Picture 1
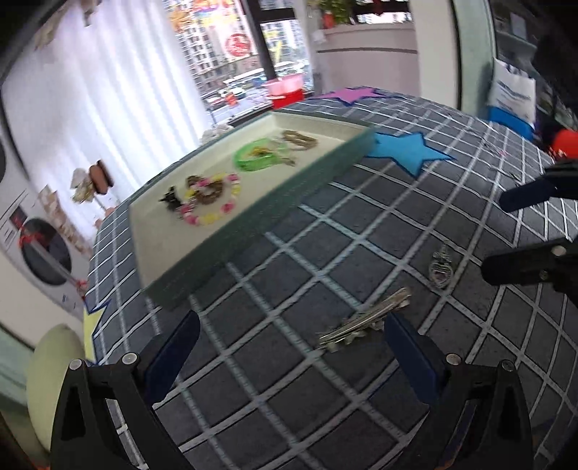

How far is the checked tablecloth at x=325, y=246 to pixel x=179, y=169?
The distance of the checked tablecloth at x=325, y=246 from pixel x=179, y=169 is about 26.0 cm.
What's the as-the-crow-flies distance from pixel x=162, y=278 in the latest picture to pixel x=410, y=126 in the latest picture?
From pixel x=162, y=278 in the latest picture to pixel x=410, y=126 in the latest picture it is 38.2 cm.
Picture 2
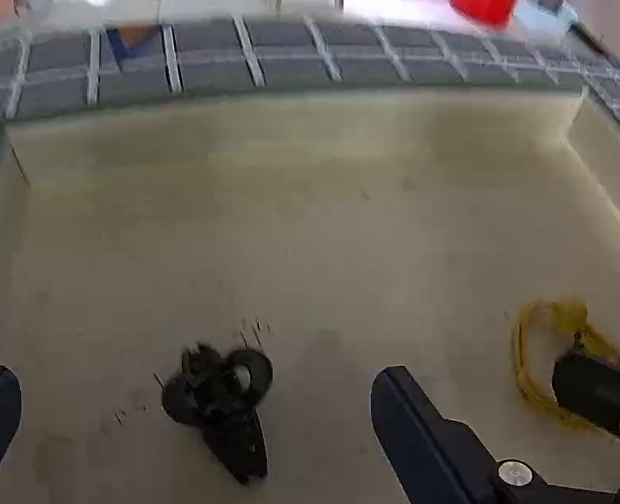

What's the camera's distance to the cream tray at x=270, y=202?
The distance from the camera to the cream tray at x=270, y=202 is 18.7 cm.
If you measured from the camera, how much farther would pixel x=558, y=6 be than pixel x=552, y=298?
The distance from the camera to pixel x=558, y=6 exceeds that to pixel x=552, y=298 by 151.5 cm.
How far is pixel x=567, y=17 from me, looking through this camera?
The camera's distance to pixel x=567, y=17 comes out to 169.3 cm.
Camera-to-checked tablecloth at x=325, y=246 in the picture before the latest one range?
The checked tablecloth at x=325, y=246 in the picture before the latest one has a depth from the camera of 17.2 cm.
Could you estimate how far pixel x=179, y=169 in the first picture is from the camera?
Looking through the camera, pixel x=179, y=169 in the first picture is about 29.5 cm away.
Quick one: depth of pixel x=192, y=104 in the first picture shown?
The estimated depth of pixel x=192, y=104 in the first picture shown from the camera is 135.3 cm.
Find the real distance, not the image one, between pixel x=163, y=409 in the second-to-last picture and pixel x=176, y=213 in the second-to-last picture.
Pixel x=163, y=409 in the second-to-last picture and pixel x=176, y=213 in the second-to-last picture sit about 22.4 cm from each other.
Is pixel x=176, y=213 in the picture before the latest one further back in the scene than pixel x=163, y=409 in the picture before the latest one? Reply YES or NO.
YES
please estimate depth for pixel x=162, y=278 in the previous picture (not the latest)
In camera coordinates, pixel x=162, y=278 in the previous picture (not the latest) has a depth of 14.5 cm.
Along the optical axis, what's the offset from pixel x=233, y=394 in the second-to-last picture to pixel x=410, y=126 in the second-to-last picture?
With pixel x=233, y=394 in the second-to-last picture set to zero depth, pixel x=410, y=126 in the second-to-last picture sits at 16.5 cm.
